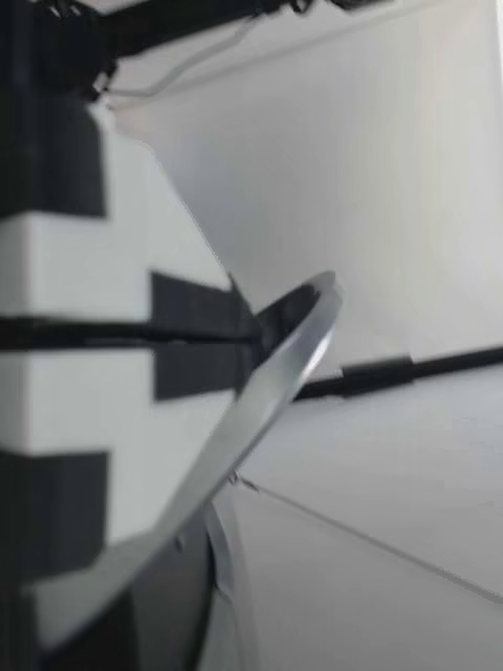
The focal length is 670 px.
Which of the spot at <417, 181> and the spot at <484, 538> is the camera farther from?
the spot at <417, 181>
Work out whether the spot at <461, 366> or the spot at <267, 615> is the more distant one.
the spot at <461, 366>
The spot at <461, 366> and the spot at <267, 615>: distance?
approximately 38.6 centimeters
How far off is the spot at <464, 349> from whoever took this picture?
approximately 74.3 centimeters
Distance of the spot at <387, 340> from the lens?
approximately 80.4 centimeters
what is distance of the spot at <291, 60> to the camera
approximately 88.5 centimeters
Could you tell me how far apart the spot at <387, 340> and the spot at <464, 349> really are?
approximately 9.6 centimeters
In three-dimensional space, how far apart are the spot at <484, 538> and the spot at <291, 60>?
approximately 66.3 centimeters
